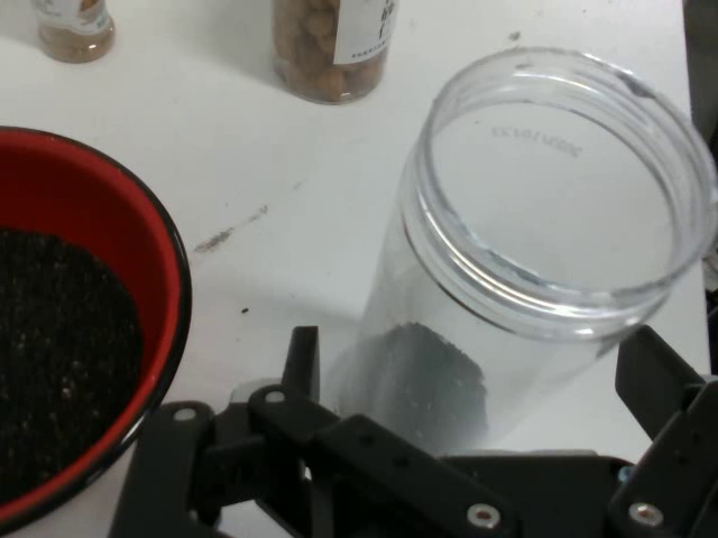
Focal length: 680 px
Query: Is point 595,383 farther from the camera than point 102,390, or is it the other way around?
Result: Point 595,383
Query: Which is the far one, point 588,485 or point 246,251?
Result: Point 246,251
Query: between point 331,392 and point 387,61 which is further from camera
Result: Point 387,61
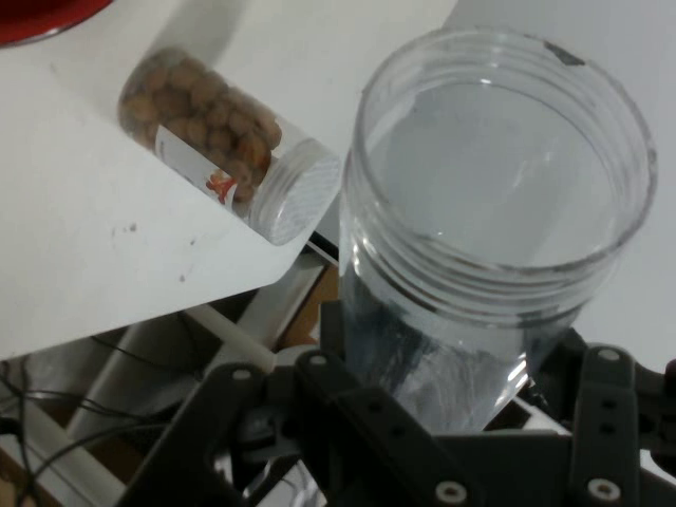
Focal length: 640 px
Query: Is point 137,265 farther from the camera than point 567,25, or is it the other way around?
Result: Point 567,25
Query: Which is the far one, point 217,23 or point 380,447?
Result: Point 217,23
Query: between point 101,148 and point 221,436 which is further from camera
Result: Point 101,148
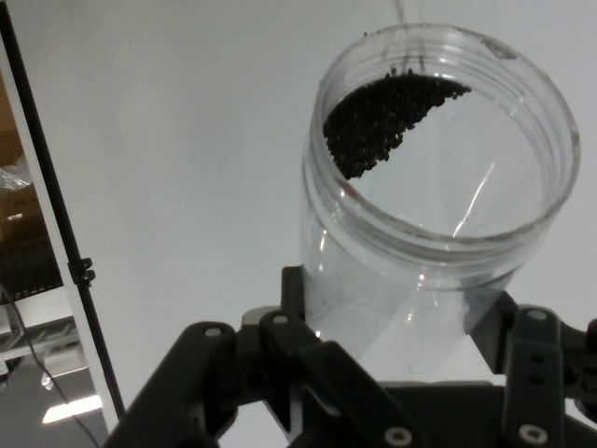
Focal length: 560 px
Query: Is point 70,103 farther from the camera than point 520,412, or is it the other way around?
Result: Point 70,103
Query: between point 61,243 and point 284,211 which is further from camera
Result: Point 284,211
